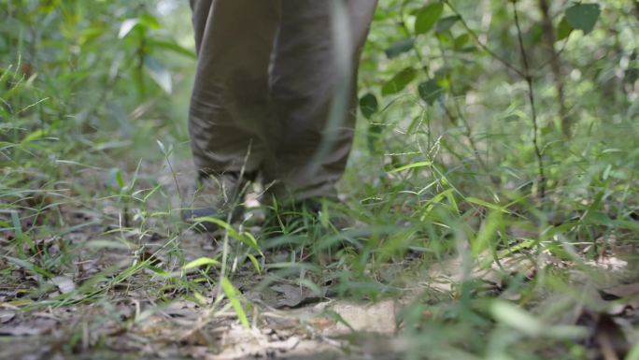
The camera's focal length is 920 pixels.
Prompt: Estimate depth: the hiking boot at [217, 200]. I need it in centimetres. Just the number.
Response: 166.8

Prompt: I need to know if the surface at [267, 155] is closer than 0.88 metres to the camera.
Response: no

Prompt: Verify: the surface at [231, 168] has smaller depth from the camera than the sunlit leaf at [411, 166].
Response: no

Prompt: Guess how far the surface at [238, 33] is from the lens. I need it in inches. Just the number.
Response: 63.8

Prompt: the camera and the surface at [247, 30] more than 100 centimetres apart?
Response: yes

